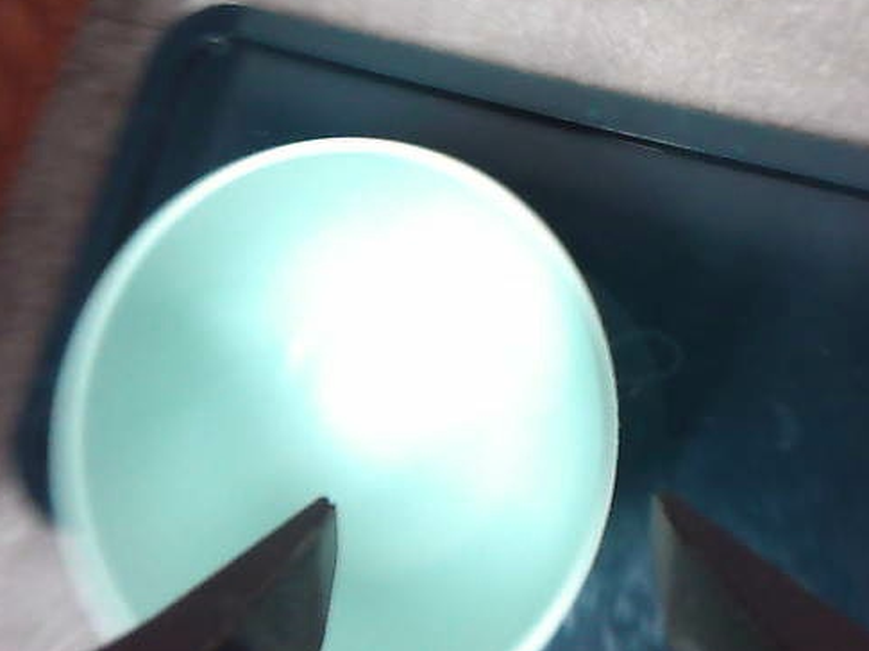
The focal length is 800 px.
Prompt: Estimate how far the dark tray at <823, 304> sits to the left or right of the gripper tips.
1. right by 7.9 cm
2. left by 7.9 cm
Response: 1

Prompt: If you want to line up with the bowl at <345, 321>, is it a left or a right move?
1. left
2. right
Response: 1

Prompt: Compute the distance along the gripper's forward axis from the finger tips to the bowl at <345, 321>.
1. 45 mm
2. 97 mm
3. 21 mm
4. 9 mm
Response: 2

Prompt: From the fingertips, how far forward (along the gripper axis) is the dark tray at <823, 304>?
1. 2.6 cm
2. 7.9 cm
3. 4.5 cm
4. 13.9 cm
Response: 2

